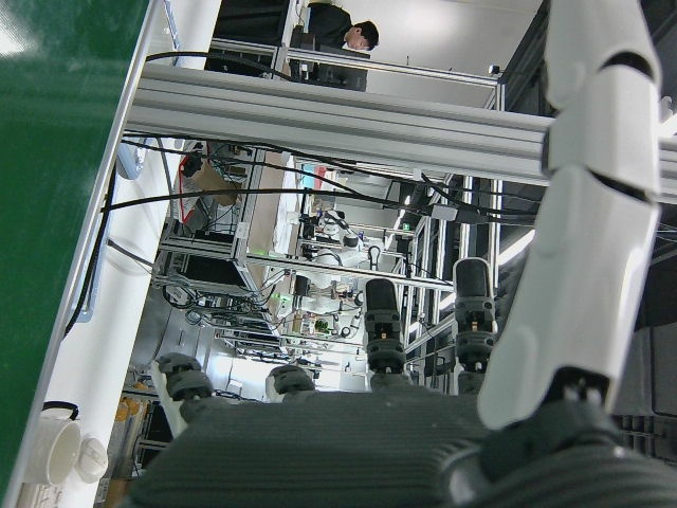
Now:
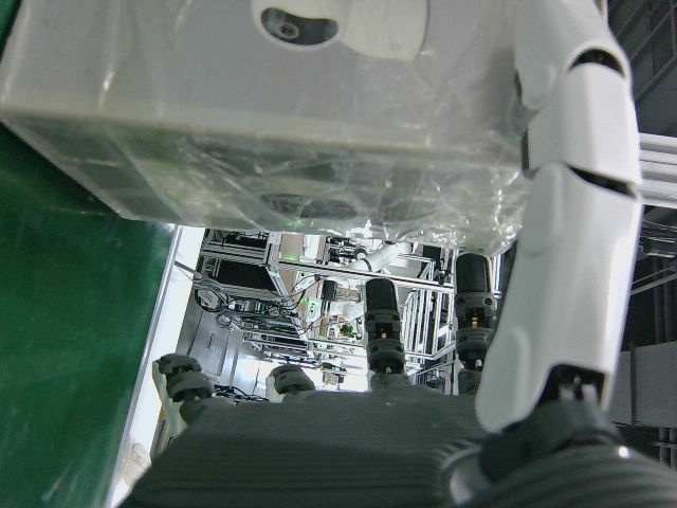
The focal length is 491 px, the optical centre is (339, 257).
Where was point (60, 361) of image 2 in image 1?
out of view
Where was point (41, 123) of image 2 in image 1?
out of view
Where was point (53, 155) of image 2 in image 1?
out of view
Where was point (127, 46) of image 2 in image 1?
out of view
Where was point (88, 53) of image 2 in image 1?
out of view
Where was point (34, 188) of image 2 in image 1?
out of view
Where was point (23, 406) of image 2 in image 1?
out of view
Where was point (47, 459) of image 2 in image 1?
out of view
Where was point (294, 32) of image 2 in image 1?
out of view
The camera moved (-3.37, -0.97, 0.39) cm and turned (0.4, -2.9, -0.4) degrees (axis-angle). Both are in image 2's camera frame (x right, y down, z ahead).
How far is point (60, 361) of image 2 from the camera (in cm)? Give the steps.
In image 1: out of view, so can't triangulate
Depth by eye: about 17.4 cm
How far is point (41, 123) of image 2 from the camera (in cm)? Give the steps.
In image 1: out of view, so can't triangulate
Depth by eye: about 13.1 cm
